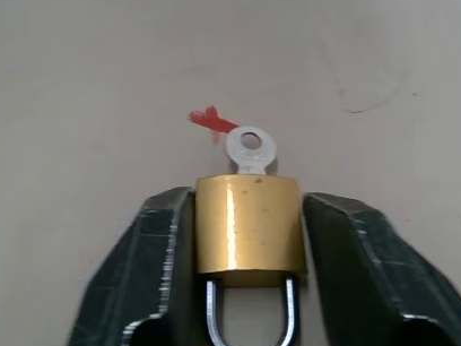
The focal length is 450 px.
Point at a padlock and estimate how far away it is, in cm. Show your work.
Pixel: (249, 231)
Edge pixels: (197, 250), (303, 246)
Size in the image = sqrt((303 - 197)^2 + (250 - 246)^2) = 106 px
True size ≈ 2.3 cm
Distance = focal length * true size / size in the image = 450 * 2.3 / 106 = 9.8 cm
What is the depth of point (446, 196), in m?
0.10
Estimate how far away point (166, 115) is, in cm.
11.4
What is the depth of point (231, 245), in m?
0.09
